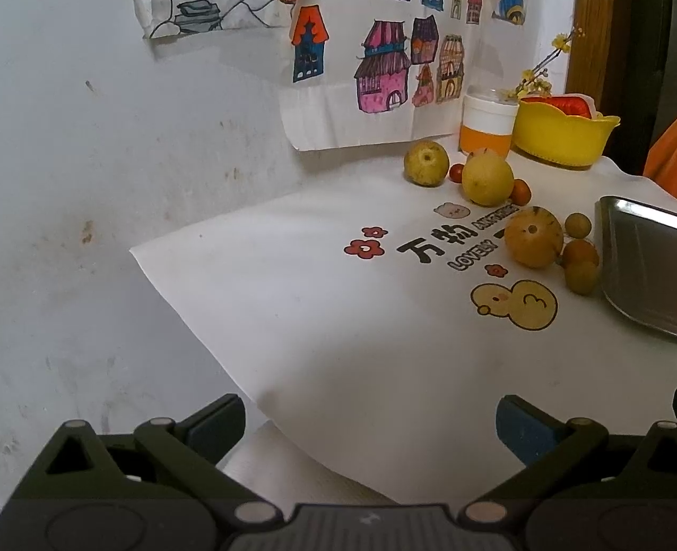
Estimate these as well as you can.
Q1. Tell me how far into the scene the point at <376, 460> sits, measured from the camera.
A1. The point at <376, 460> sits about 6 inches away.

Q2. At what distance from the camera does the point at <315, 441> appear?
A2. About 7 inches.

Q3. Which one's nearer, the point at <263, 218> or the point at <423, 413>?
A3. The point at <423, 413> is in front.

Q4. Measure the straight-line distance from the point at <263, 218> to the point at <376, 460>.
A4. Roughly 10 inches.

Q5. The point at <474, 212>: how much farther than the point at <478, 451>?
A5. Something like 9 inches.

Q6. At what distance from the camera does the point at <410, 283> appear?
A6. Around 11 inches.

